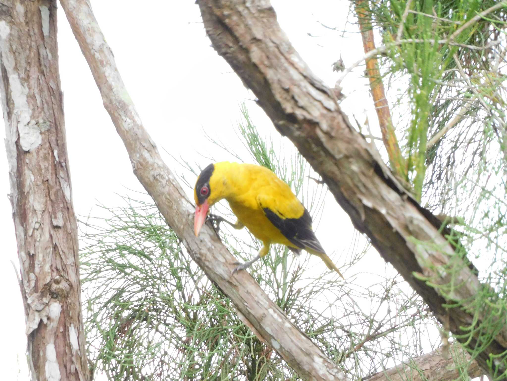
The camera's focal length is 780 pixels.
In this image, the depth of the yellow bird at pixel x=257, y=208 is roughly 97.7 centimetres.
